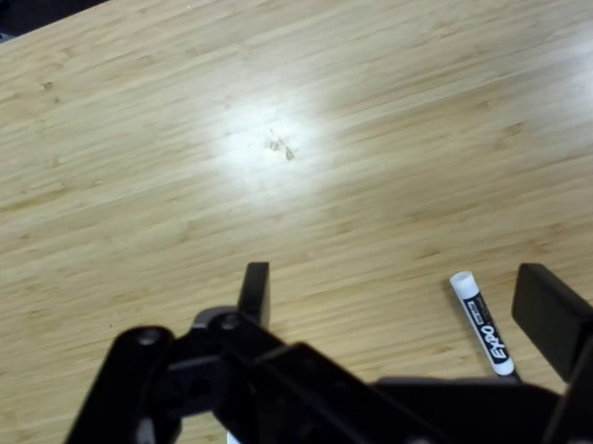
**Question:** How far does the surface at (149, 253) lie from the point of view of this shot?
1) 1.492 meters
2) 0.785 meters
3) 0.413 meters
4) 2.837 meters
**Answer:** 3)

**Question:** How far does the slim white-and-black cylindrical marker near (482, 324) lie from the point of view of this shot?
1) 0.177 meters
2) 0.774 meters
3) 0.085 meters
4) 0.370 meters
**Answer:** 4)

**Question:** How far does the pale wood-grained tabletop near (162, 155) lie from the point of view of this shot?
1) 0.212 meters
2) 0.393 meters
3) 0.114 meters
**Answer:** 2)

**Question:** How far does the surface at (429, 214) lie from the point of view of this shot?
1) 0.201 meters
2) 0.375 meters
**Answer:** 2)

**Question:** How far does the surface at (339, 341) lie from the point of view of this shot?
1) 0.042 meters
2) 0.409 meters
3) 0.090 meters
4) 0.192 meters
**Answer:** 2)

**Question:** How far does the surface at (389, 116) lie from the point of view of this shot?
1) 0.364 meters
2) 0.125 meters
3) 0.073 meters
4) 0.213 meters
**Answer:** 1)

